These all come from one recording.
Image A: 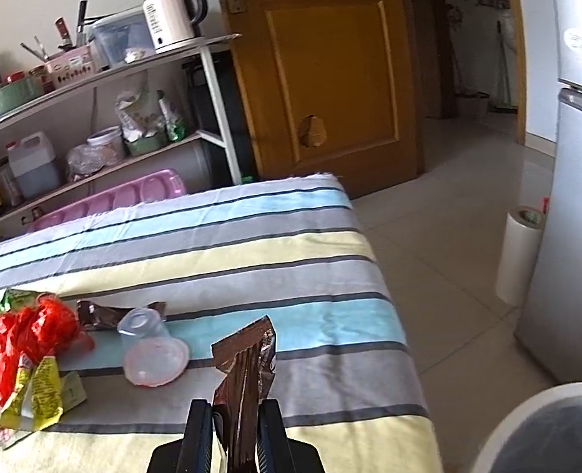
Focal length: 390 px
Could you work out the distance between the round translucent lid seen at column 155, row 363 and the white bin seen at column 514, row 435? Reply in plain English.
My estimate is 26.0 cm.

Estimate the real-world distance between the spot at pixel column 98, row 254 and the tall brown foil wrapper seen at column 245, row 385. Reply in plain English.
It comes to 35.8 cm.

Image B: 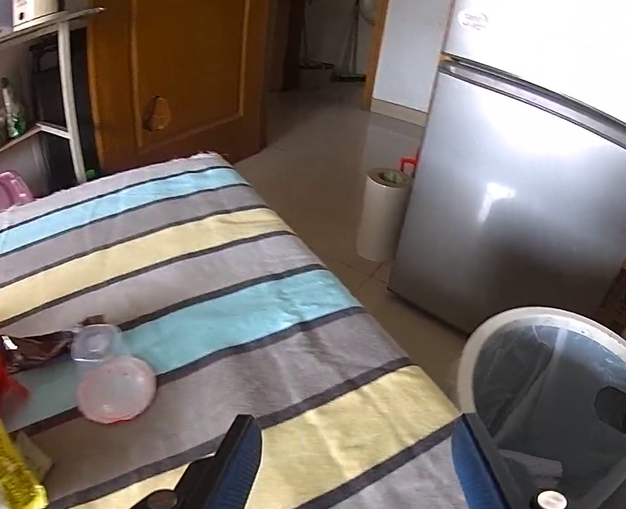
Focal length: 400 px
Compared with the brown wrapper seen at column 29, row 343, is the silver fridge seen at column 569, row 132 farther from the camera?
yes

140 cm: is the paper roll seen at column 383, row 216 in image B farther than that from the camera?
no

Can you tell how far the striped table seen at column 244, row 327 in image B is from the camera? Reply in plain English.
Maybe 24.4 cm.

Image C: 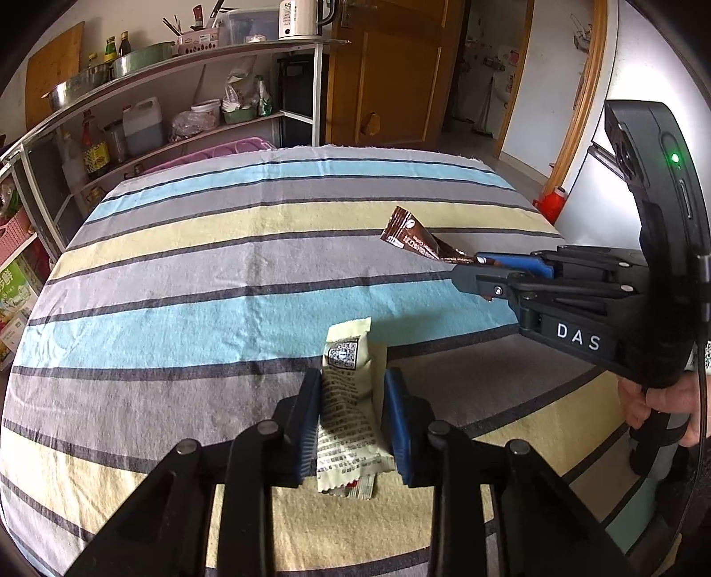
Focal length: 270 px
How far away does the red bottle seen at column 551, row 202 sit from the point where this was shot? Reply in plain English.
Looks like 89.2 cm.

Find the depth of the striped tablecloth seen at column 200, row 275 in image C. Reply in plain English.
16.5 cm.

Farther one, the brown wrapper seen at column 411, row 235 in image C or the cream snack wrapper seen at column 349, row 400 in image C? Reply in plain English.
That would be the brown wrapper.

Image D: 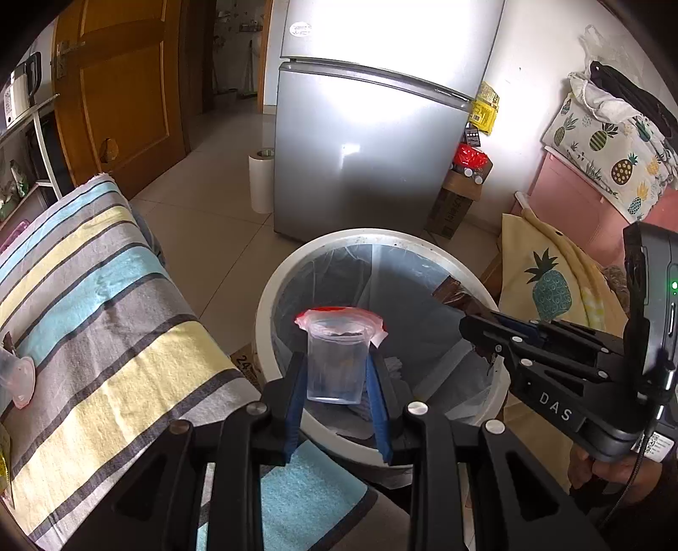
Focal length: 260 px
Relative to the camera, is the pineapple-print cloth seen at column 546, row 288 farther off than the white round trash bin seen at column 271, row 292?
yes

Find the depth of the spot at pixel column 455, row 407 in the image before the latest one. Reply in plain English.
That's 12.2 cm.

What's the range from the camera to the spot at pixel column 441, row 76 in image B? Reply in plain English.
About 69.3 cm.

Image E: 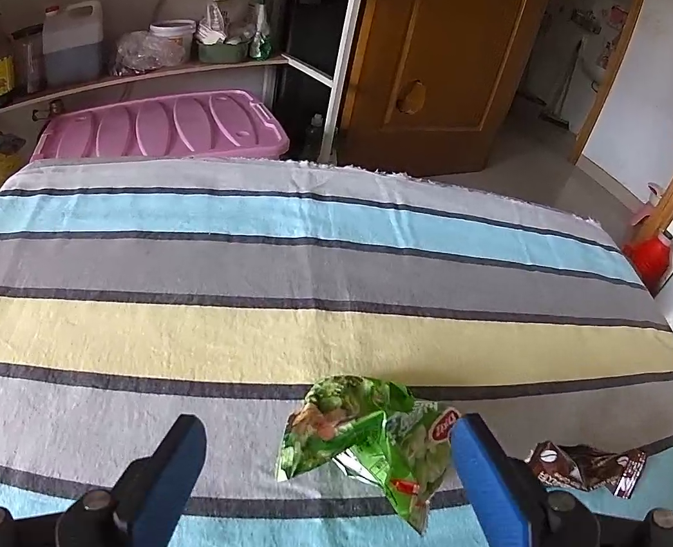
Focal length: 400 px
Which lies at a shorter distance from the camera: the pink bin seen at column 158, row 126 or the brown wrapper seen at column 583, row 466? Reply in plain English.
The brown wrapper.

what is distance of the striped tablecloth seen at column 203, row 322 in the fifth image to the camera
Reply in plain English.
About 18.3 cm from the camera.

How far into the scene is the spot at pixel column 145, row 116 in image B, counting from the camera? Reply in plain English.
120.3 cm or so.

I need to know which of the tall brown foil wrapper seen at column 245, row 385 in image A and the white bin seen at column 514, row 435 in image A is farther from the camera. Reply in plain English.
The white bin is further.

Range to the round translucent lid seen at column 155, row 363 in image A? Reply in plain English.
The depth is 24.1 cm.

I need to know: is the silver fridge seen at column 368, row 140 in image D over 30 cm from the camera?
yes

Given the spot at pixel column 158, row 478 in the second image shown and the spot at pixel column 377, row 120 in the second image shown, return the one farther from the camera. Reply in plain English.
The spot at pixel column 377, row 120 in the second image shown lies farther out.

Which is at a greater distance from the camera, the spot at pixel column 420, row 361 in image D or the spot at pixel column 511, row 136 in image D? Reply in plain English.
Farther: the spot at pixel column 511, row 136 in image D

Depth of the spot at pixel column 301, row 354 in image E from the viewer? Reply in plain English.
Around 18.1 cm.

